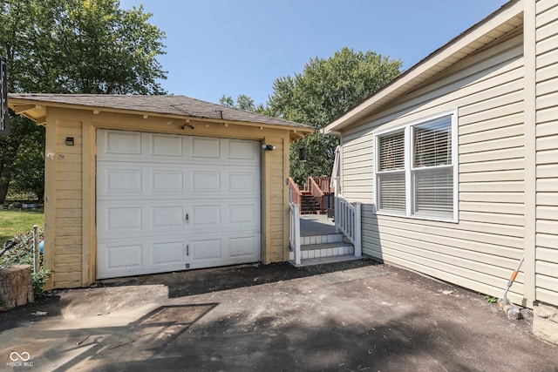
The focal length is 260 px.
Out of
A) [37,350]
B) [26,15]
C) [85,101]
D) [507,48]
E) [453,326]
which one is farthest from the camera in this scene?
[26,15]

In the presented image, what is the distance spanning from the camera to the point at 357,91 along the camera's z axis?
2078 centimetres

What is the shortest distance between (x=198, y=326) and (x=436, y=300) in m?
3.04

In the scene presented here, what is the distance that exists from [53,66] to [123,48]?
373 cm

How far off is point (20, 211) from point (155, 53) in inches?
445

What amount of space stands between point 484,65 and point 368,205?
3035 mm

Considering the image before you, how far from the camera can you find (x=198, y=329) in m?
2.77

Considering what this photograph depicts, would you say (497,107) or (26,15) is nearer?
(497,107)

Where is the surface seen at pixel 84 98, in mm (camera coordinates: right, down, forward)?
(-3158, -1413, 4254)

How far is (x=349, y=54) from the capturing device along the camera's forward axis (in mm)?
22156

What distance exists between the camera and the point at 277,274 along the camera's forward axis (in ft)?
15.1

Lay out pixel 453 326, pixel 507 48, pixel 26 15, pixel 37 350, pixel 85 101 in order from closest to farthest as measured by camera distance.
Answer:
pixel 37 350, pixel 453 326, pixel 507 48, pixel 85 101, pixel 26 15

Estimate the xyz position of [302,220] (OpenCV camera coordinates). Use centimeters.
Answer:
(85, 123, 927)

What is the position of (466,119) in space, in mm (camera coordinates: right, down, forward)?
(2660, -943, 3734)

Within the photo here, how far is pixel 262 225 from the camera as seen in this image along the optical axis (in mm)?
5281

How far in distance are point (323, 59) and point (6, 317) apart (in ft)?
79.5

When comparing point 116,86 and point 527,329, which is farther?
point 116,86

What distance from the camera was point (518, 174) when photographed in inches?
125

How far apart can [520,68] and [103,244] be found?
631 centimetres

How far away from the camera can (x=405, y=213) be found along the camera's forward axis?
476 centimetres

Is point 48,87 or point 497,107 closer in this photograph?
point 497,107

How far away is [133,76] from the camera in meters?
15.4

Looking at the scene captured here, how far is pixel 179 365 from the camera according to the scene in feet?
7.11
